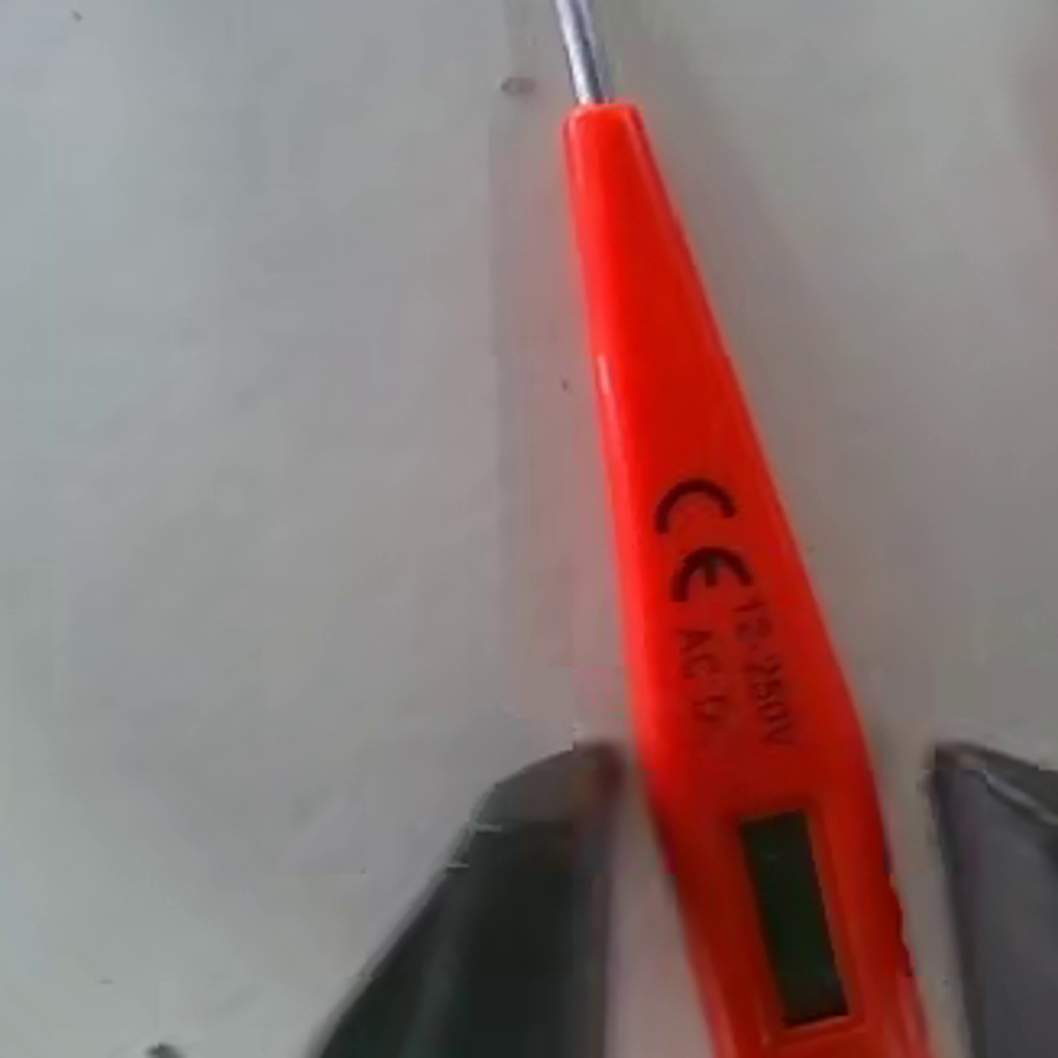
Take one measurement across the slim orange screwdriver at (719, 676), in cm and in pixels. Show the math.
Actual size ≈ 1.7 cm
Opposite edges: (628, 700), (832, 648)
Size in the image = √((832 - 628)² + (700 - 648)²) = 211 px
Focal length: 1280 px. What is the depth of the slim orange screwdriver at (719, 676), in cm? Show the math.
Distance from the camera = focal length · actual size / size in the image = 1280 · 1.7 / 211 = 10.3 cm
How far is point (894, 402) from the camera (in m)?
0.099
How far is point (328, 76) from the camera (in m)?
0.093
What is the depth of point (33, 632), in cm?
10.0
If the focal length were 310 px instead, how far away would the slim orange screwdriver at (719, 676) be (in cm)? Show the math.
Distance from the camera = focal length · actual size / size in the image = 310 · 1.7 / 211 = 2.5 cm
